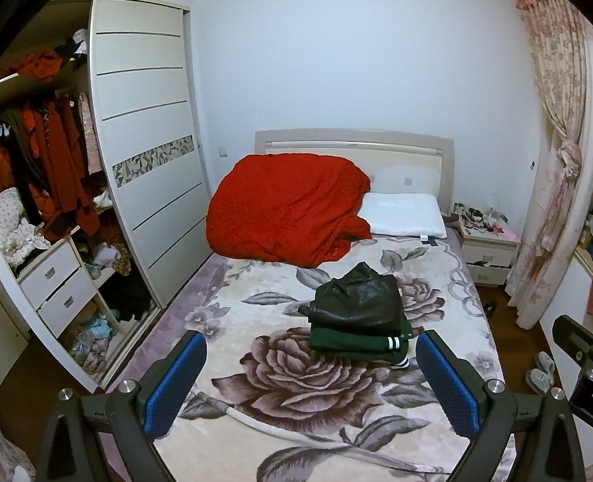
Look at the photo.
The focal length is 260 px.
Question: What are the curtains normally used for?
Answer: Covering a window

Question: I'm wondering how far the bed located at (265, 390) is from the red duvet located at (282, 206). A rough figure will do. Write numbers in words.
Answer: Ninety centimetres.

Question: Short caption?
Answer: Folded clothes on a floral bed

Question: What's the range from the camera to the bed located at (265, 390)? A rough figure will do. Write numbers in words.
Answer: Seventy centimetres.

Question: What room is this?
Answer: It is a bedroom with an open wardrobe.

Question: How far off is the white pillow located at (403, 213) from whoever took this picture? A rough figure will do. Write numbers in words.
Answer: One hundred forty-six centimetres.

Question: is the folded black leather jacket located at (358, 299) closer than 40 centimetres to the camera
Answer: Nope.

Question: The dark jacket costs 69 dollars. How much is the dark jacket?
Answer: The dark jacket costs 69 dollars.

